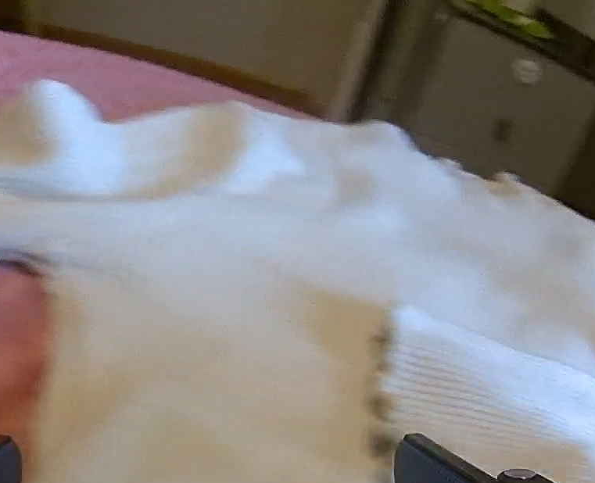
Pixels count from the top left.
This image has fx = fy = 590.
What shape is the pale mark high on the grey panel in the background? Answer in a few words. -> Round
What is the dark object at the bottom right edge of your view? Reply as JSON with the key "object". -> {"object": "gripper finger"}
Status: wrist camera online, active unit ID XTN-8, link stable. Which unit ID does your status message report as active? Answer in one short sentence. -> The active unit ID is XTN-8.
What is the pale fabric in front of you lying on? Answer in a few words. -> A pink surface
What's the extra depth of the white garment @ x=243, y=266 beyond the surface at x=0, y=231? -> 4.2 cm
